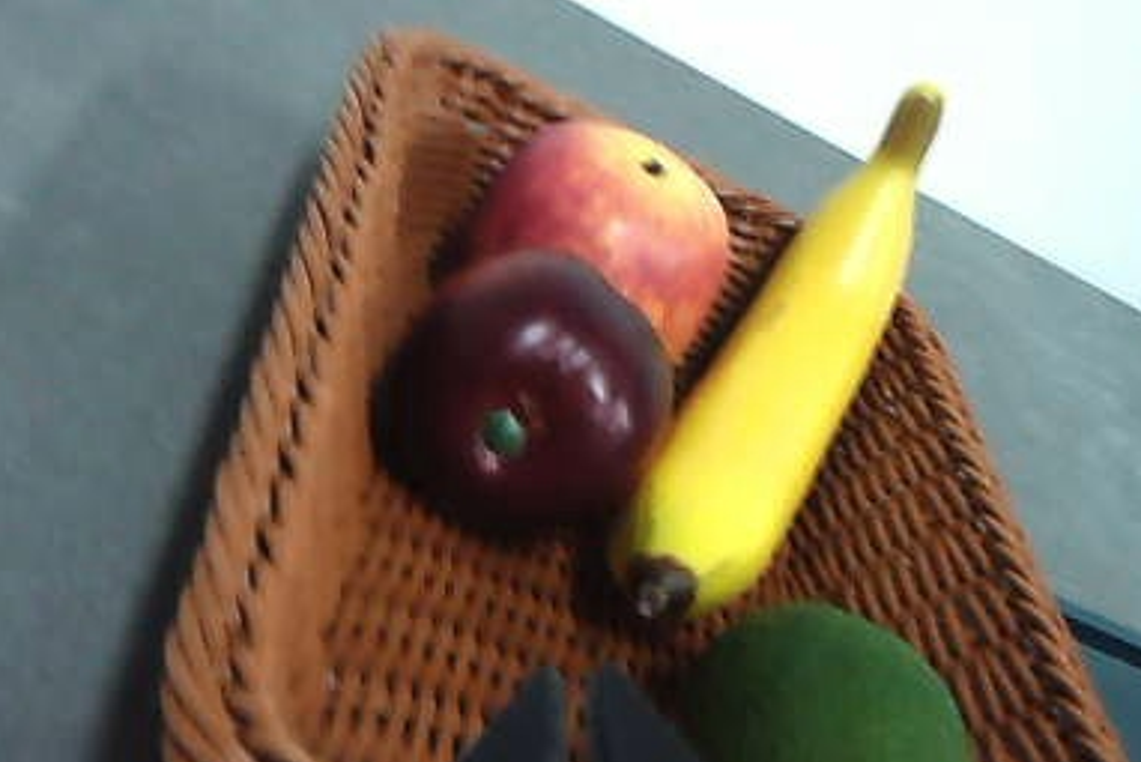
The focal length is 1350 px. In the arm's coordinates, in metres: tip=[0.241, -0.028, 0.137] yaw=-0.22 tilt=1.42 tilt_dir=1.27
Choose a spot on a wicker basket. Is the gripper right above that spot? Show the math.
Wicker basket: at (273, 652)
Spot straight below the gripper: below the picture
Error right in the picture: about -0.018 m
Error up in the picture: about 0.054 m
Picture right, in the arm's axes = (cos(yaw), sin(yaw)) = (cos(-0.22), sin(-0.22)) = (0.976, -0.218)
Picture up, in the arm's axes = (-sin(yaw), cos(yaw)) = (0.218, 0.976)
Move = error right * picture right + error up * picture up = -0.018 * (0.976, -0.218) + 0.054 * (0.218, 0.976) = (-0.006, 0.057) m
Goal = tip + move = (0.241, -0.028) + (-0.006, 0.057) = (0.235, 0.029) m
Distance to move = sqrt((-0.006)^2 + 0.057^2) = 0.057 m
Lined up (within 0.02 m)? 0.057 >= 0.02, so no
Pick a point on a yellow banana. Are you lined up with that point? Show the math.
Yellow banana: at (772, 395)
Spot straight below the gripper: below the picture
Error right in the picture: about 0.086 m
Error up in the picture: about 0.206 m
Picture right, in the arm's axes = (cos(yaw), sin(yaw)) = (cos(-0.22), sin(-0.22)) = (0.976, -0.218)
Picture up, in the arm's axes = (-sin(yaw), cos(yaw)) = (0.218, 0.976)
Move = error right * picture right + error up * picture up = 0.086 * (0.976, -0.218) + 0.206 * (0.218, 0.976) = (0.129, 0.182) m
Goal = tip + move = (0.241, -0.028) + (0.129, 0.182) = (0.370, 0.154) m
Distance to move = sqrt(0.129^2 + 0.182^2) = 0.223 m
Lined up (within 0.02 m)? 0.223 >= 0.02, so no
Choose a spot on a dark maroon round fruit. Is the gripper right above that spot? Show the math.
Dark maroon round fruit: at (530, 389)
Spot straight below the gripper: below the picture
Error right in the picture: about 0.019 m
Error up in the picture: about 0.157 m
Picture right, in the arm's axes = (cos(yaw), sin(yaw)) = (cos(-0.22), sin(-0.22)) = (0.976, -0.218)
Picture up, in the arm's axes = (-sin(yaw), cos(yaw)) = (0.218, 0.976)
Move = error right * picture right + error up * picture up = 0.019 * (0.976, -0.218) + 0.157 * (0.218, 0.976) = (0.053, 0.149) m
Goal = tip + move = (0.241, -0.028) + (0.053, 0.149) = (0.294, 0.121) m
Distance to move = sqrt(0.053^2 + 0.149^2) = 0.158 m
Lined up (within 0.02 m)? 0.158 >= 0.02, so no
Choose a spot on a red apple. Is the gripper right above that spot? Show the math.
Red apple: at (607, 213)
Spot straight below the gripper: below the picture
Error right in the picture: about 0.028 m
Error up in the picture: about 0.222 m
Picture right, in the arm's axes = (cos(yaw), sin(yaw)) = (cos(-0.22), sin(-0.22)) = (0.976, -0.218)
Picture up, in the arm's axes = (-sin(yaw), cos(yaw)) = (0.218, 0.976)
Move = error right * picture right + error up * picture up = 0.028 * (0.976, -0.218) + 0.222 * (0.218, 0.976) = (0.076, 0.211) m
Goal = tip + move = (0.241, -0.028) + (0.076, 0.211) = (0.317, 0.183) m
Distance to move = sqrt(0.076^2 + 0.211^2) = 0.224 m
Lined up (within 0.02 m)? 0.224 >= 0.02, so no
